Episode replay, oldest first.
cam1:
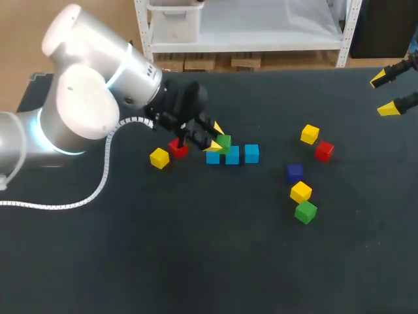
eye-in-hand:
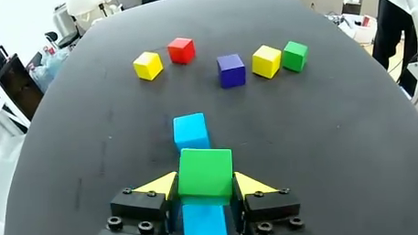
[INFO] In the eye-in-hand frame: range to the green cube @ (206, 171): 4.2 inches
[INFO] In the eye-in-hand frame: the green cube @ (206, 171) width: 1.2 inches
